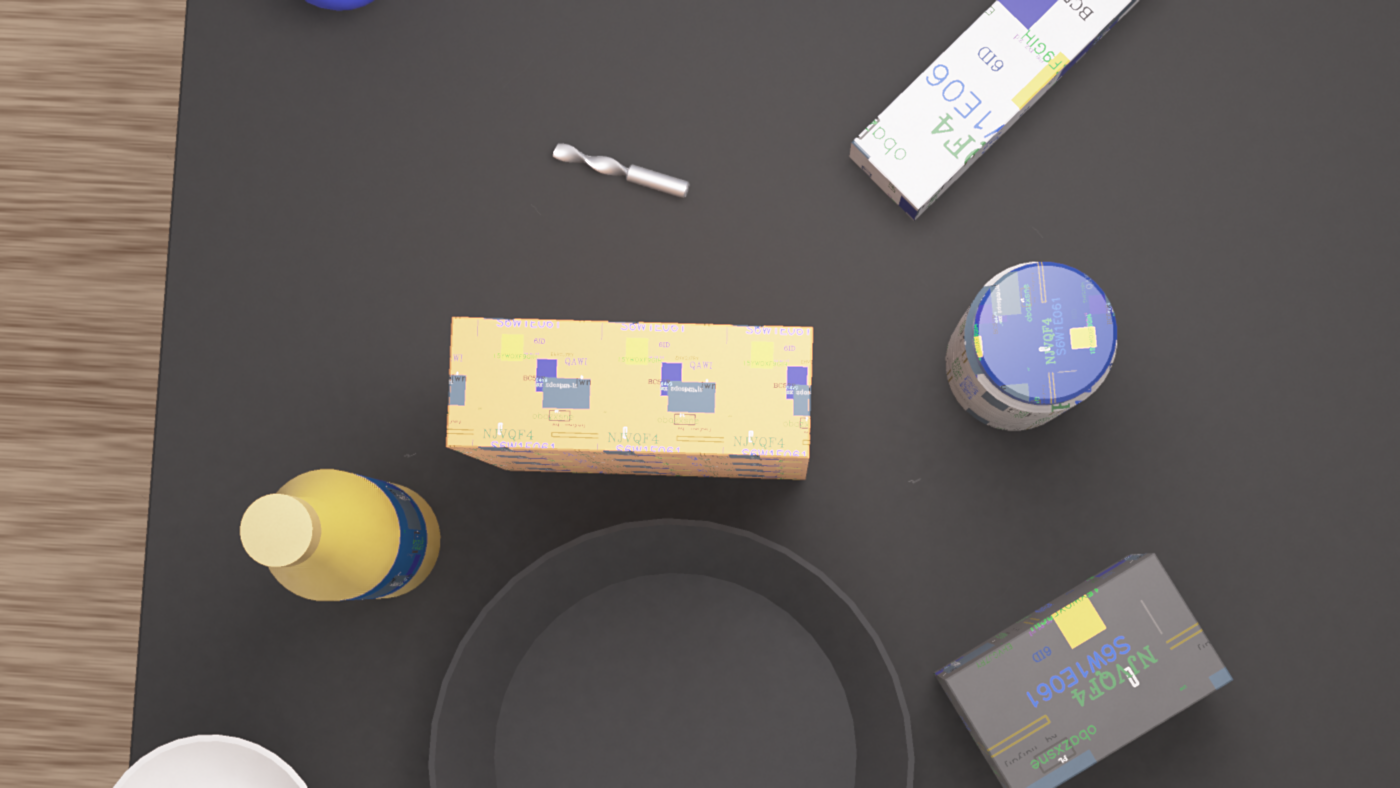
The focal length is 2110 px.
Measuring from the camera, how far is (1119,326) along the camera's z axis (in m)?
1.09

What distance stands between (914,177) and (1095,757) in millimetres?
301

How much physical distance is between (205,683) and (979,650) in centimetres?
40.0

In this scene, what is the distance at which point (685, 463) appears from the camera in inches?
38.39

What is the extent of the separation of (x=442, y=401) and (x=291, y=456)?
0.08 meters

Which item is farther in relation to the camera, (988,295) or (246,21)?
(246,21)

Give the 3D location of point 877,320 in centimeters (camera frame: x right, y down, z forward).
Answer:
(9.3, -3.8, 110.0)

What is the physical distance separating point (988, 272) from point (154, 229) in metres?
0.95

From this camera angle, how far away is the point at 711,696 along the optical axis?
42.64 inches

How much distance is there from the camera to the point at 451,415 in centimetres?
90.5

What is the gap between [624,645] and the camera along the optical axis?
3.567 ft

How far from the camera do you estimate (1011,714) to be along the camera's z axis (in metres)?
1.00

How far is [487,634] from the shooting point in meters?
1.06

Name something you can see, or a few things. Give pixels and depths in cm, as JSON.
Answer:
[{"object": "bottle", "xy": [343, 536], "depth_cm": 92.5}]

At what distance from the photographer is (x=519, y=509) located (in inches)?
43.29

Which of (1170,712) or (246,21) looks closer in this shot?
(1170,712)

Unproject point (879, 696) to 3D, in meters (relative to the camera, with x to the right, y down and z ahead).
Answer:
(0.090, 0.151, 1.053)

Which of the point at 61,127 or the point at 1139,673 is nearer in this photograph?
the point at 1139,673
